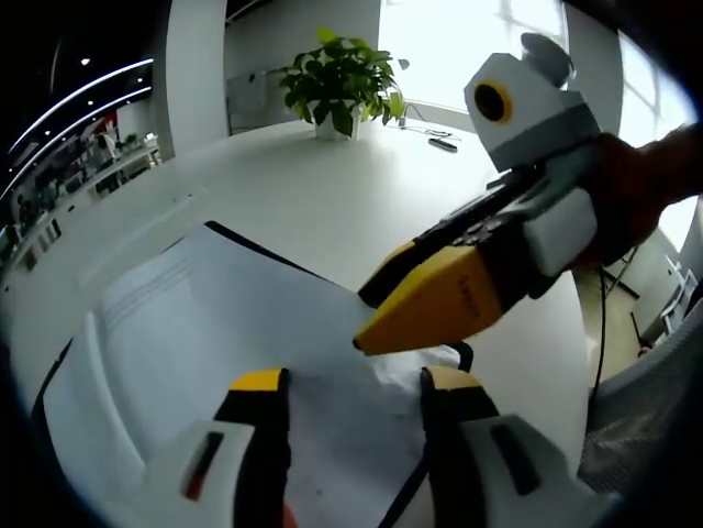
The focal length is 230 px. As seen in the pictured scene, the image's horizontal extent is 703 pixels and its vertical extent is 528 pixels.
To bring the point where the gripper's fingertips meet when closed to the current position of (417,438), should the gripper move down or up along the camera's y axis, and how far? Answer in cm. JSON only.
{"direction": "down", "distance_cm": 2.9}

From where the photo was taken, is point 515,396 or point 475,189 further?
point 475,189

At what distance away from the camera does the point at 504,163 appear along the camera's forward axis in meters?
0.113

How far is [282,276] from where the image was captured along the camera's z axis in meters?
0.179

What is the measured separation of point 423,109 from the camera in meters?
1.686

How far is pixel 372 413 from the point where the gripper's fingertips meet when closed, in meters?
0.024

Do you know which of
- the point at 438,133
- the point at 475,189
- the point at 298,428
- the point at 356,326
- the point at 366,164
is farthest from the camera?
the point at 438,133

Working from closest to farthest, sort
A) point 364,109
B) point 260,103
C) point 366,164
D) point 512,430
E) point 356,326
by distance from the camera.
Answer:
point 512,430, point 356,326, point 366,164, point 364,109, point 260,103

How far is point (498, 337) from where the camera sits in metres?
0.149

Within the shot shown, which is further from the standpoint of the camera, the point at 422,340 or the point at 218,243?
the point at 218,243

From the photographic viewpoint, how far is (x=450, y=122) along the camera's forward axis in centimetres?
164.4

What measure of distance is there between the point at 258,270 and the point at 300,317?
6.6 centimetres

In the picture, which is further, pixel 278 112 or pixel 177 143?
pixel 278 112

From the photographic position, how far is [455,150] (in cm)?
61.5

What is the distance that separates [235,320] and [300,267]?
7.7 centimetres

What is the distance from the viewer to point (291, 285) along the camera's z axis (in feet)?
0.563

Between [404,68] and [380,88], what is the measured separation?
18.3 centimetres

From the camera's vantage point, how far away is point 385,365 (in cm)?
12.1

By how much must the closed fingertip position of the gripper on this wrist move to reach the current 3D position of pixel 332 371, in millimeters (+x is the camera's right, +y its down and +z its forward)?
(-16, 1, 4)

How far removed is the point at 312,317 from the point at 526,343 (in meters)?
0.170

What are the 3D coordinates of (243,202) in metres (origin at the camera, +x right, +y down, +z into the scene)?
(-0.158, -0.087, 0.295)

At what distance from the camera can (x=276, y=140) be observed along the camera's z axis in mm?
645

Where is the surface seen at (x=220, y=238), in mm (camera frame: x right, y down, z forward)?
(-147, -29, 223)

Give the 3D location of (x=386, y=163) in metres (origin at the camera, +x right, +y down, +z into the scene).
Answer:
(0.065, -0.208, 0.444)

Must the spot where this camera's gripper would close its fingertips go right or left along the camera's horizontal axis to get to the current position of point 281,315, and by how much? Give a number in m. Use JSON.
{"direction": "left", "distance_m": 0.053}

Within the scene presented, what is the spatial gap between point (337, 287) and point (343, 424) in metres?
0.102

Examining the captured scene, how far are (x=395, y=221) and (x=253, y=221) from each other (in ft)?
0.558
